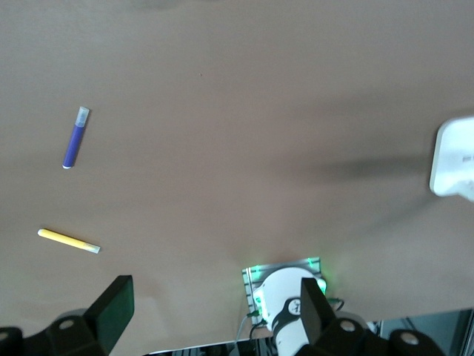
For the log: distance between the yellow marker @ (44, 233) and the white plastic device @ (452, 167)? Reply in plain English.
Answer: Around 89.6 cm, point to point.
